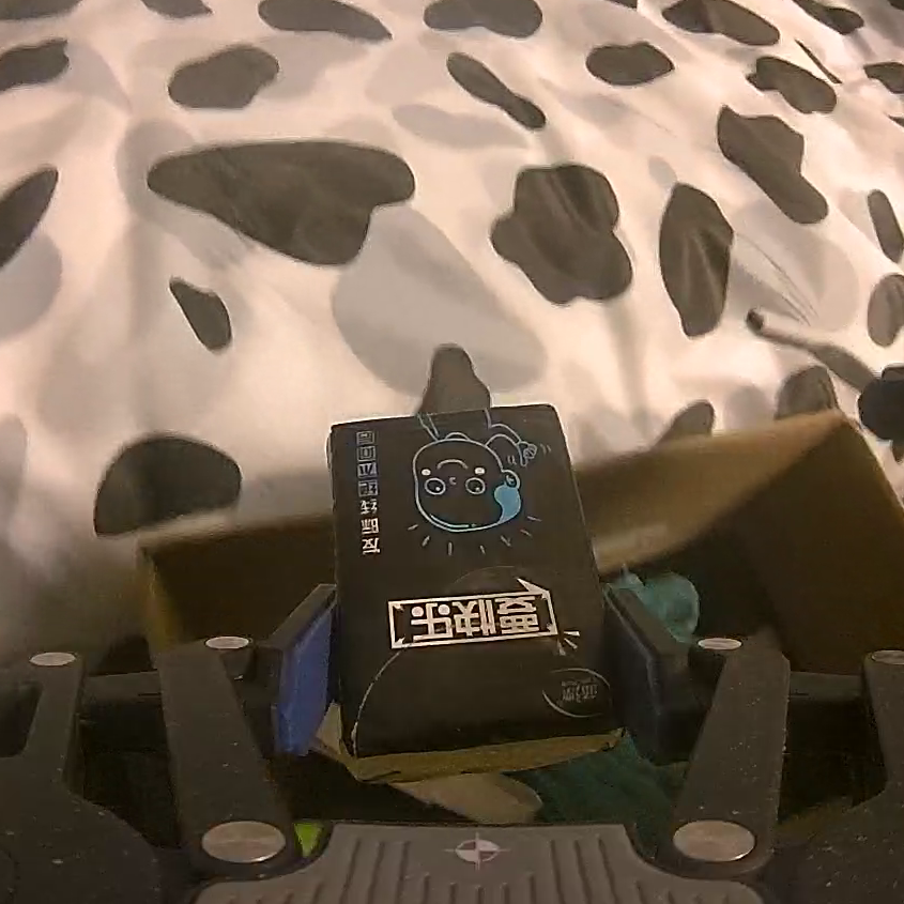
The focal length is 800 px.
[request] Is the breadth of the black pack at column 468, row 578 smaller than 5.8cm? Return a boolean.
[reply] True
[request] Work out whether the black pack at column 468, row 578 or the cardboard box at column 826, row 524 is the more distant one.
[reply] The cardboard box
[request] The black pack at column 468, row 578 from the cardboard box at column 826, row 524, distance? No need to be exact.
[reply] About 0.22m
